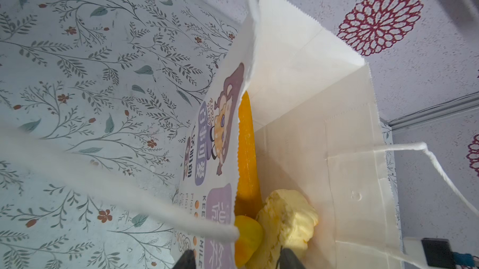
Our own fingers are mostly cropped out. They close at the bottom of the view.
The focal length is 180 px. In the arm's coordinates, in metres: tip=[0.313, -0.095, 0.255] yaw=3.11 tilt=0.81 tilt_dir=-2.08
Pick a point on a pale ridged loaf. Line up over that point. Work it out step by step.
Pale ridged loaf: at (287, 220)
Spot straight below the gripper: (239, 260)
Gap right in the image ≈ 0.070 m
Gap up in the image ≈ 0.012 m
Image right, in the arm's axes = (cos(yaw), sin(yaw)) = (cos(3.11), sin(3.11)) = (-1.000, 0.032)
Image up, in the arm's axes = (-sin(yaw), cos(yaw)) = (-0.032, -1.000)
Move = gap right * image right + gap up * image up = 0.070 * (-1.000, 0.032) + 0.012 * (-0.032, -1.000) = (-0.070, -0.010) m
Target = tip + move = (0.313, -0.095) + (-0.070, -0.010) = (0.243, -0.105) m
Length of the move = sqrt((-0.070)^2 + (-0.010)^2) = 0.071 m
Lined up before the move (within 0.02 m)? 0.071 >= 0.02, so no
